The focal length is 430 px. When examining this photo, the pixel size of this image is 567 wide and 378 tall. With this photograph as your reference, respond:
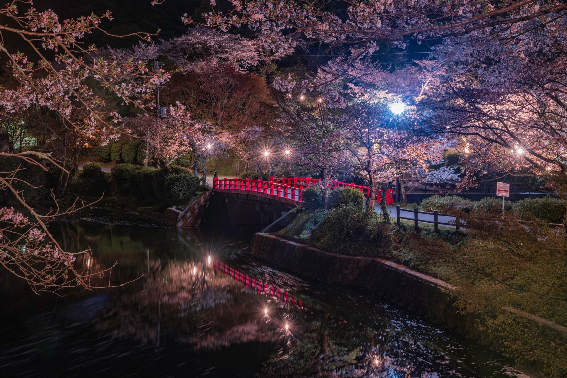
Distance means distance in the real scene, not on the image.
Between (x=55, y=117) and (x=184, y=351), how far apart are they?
3035cm

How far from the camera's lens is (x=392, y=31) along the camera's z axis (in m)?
8.12

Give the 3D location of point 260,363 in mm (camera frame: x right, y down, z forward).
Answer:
(-513, 3817, 9430)

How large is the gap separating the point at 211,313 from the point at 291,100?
34.6 ft

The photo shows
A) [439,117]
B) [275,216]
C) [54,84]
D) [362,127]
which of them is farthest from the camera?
[275,216]

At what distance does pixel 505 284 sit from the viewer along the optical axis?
8.87 m

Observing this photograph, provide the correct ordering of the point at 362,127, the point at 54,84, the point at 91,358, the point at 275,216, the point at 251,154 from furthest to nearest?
1. the point at 251,154
2. the point at 275,216
3. the point at 362,127
4. the point at 91,358
5. the point at 54,84

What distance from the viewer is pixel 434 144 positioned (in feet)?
55.3

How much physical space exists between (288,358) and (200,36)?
33089mm

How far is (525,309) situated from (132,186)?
3253 centimetres

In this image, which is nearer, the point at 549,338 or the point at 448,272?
the point at 549,338

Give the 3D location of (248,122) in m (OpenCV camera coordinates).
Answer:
(-2.71, -5.15, 33.44)

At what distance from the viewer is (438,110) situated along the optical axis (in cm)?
1202

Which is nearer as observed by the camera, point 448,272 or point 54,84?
point 54,84

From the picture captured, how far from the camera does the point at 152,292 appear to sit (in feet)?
48.8

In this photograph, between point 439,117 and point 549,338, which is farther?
point 439,117

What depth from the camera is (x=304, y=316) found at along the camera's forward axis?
12.4m

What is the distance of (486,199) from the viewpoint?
18.6 metres

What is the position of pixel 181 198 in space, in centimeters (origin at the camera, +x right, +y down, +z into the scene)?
(-740, 71, 3134)

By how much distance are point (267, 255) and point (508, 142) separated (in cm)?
1062

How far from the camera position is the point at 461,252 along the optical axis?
1150 centimetres

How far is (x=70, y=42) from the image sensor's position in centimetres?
549

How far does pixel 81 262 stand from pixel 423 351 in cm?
1501
